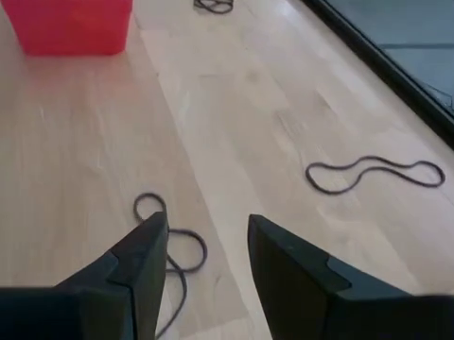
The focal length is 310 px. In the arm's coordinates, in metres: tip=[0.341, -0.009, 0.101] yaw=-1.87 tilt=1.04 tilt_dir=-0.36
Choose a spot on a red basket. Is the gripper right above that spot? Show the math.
Red basket: at (64, 27)
Going straight down, the gripper lands at: (182, 310)
Offset right in the picture ≈ -0.124 m
Offset up in the picture ≈ 0.252 m
Picture right, in the arm's axes = (cos(yaw), sin(yaw)) = (cos(-1.87), sin(-1.87)) = (-0.295, -0.956)
Picture up, in the arm's axes = (-sin(yaw), cos(yaw)) = (0.956, -0.295)
Move = offset right × picture right + offset up × picture up = -0.124 × (-0.295, -0.956) + 0.252 × (0.956, -0.295) = (0.277, 0.044) m
Target = tip + move = (0.341, -0.009) + (0.277, 0.044) = (0.618, 0.035) m
Distance to move = √(0.277² + 0.044²) = 0.280 m
Lined up (within 0.02 m)? 0.280 ≥ 0.02, so no
